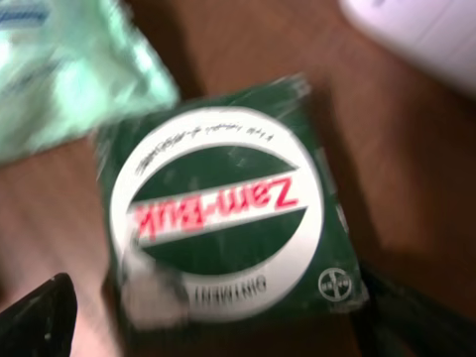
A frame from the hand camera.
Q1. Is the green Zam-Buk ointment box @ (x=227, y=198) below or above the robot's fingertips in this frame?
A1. Above.

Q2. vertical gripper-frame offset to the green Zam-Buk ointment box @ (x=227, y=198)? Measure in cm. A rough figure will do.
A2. Up 3 centimeters.

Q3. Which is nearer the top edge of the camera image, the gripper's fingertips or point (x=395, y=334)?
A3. The gripper's fingertips.

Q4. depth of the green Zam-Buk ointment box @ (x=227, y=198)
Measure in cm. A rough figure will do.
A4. Approx. 8 centimeters.

